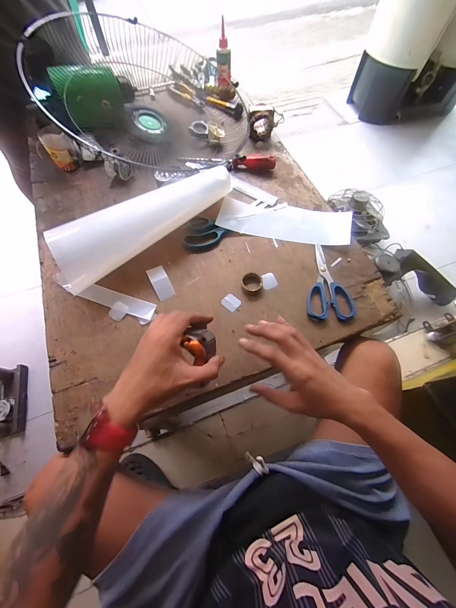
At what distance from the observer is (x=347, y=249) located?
1.772ft

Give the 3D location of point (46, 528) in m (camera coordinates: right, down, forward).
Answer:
(-0.178, 0.220, 0.249)

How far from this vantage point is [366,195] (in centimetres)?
124.3

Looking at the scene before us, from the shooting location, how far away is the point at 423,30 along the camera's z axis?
1462 mm

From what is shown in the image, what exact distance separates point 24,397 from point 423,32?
9.132 feet

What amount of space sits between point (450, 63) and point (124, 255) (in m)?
2.431

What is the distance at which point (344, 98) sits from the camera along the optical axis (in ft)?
6.816

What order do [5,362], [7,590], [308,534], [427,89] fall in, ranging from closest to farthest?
[7,590]
[308,534]
[5,362]
[427,89]

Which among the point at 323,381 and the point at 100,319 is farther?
the point at 100,319

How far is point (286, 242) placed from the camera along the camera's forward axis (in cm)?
55.3

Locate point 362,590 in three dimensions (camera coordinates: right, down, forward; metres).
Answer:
(0.133, 0.285, 0.252)

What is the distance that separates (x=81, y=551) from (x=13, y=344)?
1290 millimetres

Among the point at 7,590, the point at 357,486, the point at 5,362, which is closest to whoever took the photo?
the point at 7,590

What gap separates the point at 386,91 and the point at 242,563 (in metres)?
2.486

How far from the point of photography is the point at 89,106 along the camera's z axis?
0.603m

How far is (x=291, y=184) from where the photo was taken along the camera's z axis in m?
0.627

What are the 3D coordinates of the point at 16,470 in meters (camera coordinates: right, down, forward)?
(-0.785, 0.618, 0.944)

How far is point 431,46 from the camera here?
1.540m

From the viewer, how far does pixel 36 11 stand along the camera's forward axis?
0.657m

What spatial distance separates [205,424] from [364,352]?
1.960ft

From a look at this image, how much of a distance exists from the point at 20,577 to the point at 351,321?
527 mm

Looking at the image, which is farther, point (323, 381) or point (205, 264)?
point (205, 264)

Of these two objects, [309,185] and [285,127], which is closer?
[309,185]
